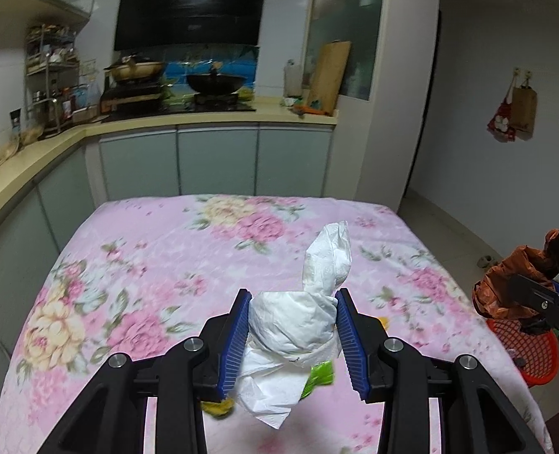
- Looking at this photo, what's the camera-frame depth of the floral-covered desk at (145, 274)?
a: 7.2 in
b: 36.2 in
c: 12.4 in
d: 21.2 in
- c: 12.4 in
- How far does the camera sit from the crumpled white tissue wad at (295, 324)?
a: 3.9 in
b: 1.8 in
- a: 3.9 in
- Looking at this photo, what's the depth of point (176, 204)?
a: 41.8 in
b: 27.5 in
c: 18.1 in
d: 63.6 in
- c: 18.1 in
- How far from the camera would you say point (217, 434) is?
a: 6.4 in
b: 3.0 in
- a: 6.4 in
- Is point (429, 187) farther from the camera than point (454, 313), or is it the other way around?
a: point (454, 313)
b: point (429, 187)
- b: point (429, 187)
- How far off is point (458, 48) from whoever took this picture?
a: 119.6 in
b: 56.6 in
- b: 56.6 in
